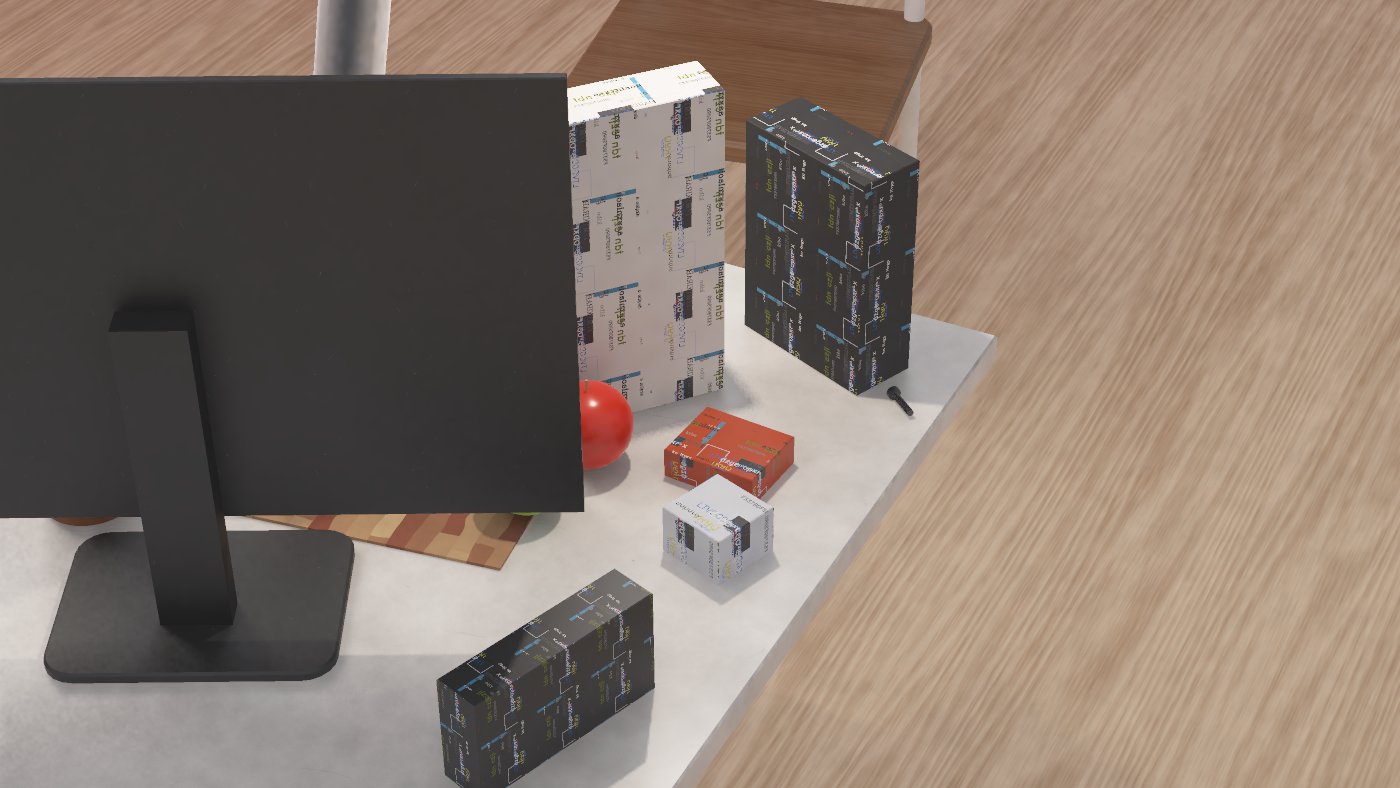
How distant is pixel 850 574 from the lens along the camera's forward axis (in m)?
3.095

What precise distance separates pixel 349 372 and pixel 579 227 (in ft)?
0.924

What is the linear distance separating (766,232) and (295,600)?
53.0 cm

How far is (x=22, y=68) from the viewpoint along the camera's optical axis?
165.43 inches

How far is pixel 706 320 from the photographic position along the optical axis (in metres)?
2.050

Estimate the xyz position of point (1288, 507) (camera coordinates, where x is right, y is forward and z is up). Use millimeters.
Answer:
(776, 3201, -150)

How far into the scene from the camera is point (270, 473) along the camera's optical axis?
179.2 centimetres

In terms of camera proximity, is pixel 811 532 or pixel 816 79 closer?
pixel 811 532

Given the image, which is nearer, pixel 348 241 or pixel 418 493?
pixel 348 241

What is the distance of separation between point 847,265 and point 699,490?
24.9 cm

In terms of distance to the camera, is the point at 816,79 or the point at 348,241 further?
the point at 816,79

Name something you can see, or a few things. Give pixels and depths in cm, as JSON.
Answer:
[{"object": "box", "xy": [547, 683], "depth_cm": 169.7}, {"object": "bolt", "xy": [896, 396], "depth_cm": 208.2}]

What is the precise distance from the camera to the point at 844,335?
2074 mm

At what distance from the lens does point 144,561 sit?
6.248 ft

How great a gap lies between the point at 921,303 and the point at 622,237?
1677 millimetres

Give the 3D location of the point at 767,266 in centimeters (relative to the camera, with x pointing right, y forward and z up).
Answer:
(5.9, 212.1, 11.1)

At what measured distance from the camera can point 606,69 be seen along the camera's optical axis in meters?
3.226

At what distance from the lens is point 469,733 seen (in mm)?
1670
